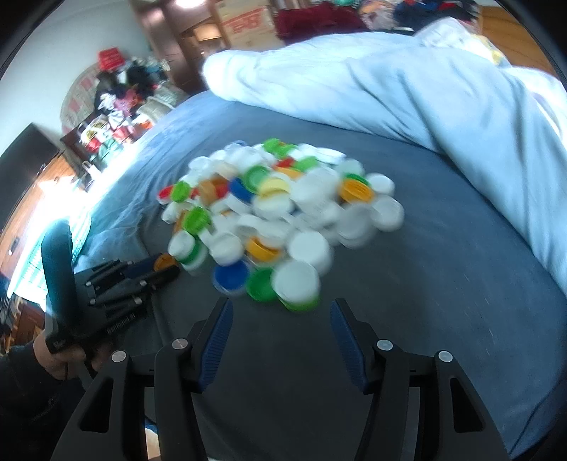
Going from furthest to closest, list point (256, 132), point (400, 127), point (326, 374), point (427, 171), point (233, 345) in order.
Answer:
point (256, 132) > point (400, 127) > point (427, 171) > point (233, 345) > point (326, 374)

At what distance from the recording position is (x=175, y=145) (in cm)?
49.7

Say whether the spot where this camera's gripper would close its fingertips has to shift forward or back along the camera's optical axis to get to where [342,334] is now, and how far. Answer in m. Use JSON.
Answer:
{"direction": "back", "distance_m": 0.043}

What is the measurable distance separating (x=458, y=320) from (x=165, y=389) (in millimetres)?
173

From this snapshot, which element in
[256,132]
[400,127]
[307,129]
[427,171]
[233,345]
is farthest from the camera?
[256,132]

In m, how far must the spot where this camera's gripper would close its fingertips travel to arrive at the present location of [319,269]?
0.047

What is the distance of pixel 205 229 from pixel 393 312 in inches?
6.98

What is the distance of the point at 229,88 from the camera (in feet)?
2.014

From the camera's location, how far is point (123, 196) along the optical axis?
406mm

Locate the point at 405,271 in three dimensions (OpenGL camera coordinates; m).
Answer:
(0.097, -0.021, -0.146)

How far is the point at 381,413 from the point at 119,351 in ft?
0.301

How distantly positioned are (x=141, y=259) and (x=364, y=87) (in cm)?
41.9

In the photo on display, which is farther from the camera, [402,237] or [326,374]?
[402,237]

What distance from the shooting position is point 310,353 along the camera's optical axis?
13.5cm

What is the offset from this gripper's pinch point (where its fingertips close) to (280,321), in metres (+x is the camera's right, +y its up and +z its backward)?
(0.000, -0.020, -0.026)

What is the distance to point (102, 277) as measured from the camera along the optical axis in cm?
19.2

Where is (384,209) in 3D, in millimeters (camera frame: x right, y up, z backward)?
(92, 31, -171)

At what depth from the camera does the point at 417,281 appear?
0.453 feet

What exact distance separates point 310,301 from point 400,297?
0.067 m

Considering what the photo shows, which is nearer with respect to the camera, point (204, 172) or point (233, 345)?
point (233, 345)

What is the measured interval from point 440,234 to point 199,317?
0.738ft

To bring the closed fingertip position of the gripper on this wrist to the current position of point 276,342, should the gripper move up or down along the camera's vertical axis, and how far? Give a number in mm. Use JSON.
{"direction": "down", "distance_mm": 34}

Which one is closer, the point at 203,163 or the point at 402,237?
the point at 402,237

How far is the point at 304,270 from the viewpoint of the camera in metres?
0.151

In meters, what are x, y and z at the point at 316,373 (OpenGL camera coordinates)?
(0.025, -0.085, -0.125)

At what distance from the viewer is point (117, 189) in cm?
46.4

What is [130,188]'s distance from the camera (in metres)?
0.422
